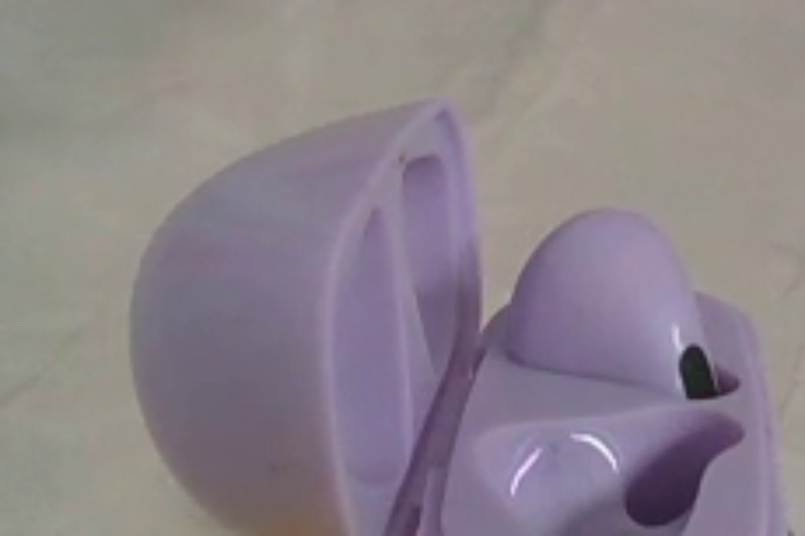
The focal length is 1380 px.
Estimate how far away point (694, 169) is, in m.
0.41
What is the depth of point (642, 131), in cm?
42.3
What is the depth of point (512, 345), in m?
0.09
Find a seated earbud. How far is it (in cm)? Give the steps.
Pixel: (603, 306)
Opposite edges: (520, 279), (699, 312)
Apparent size = √((699 - 520)² + (312 - 279)²) = 182 px
True size ≈ 1.2 cm
Distance from the camera = focal length · true size / apparent size = 1380 · 1.2 / 182 = 9.1 cm
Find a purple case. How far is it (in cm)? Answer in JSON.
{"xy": [341, 404], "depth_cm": 7.6}
